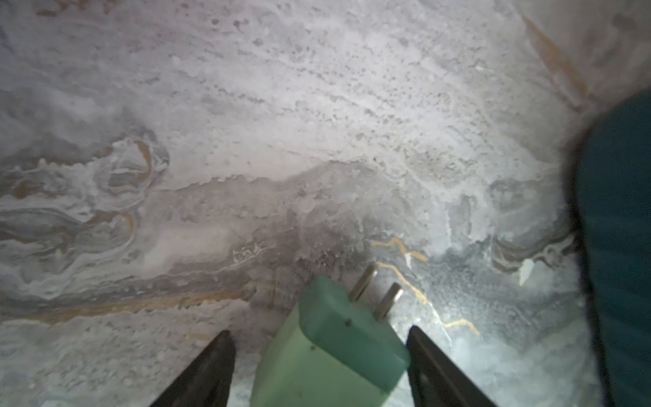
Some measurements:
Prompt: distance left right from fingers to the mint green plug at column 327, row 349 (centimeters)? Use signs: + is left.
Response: -0.2

